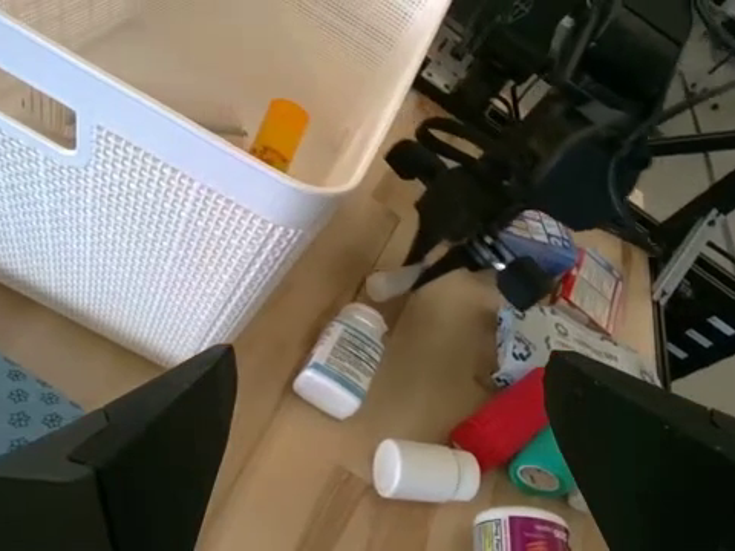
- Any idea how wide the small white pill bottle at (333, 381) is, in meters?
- around 0.044 meters
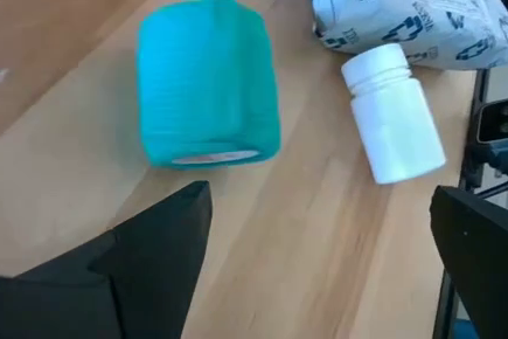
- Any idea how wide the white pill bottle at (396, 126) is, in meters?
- around 0.039 meters
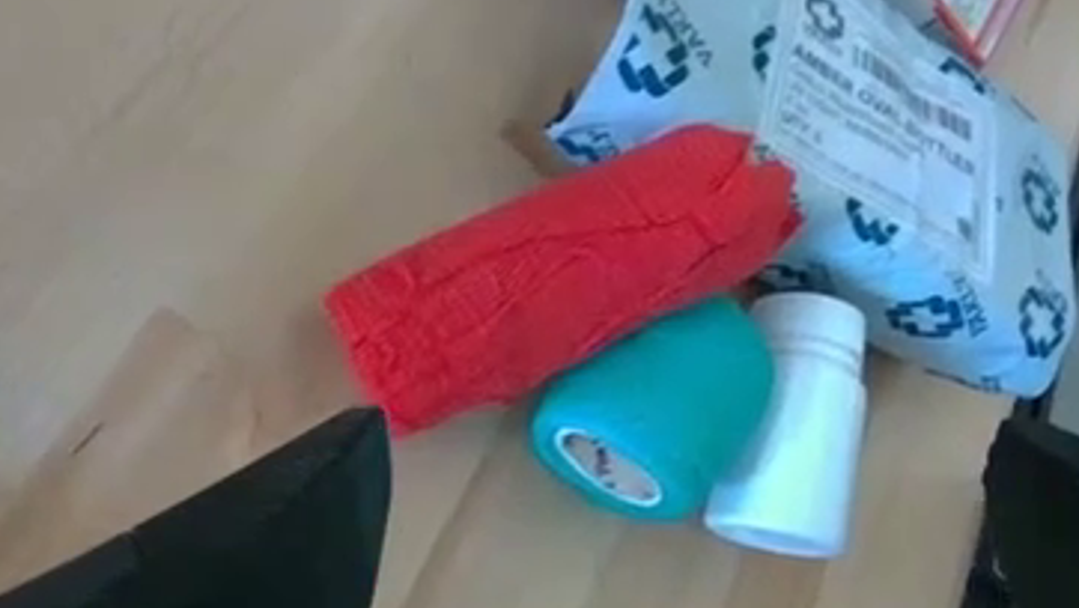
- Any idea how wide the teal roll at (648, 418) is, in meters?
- around 0.043 meters
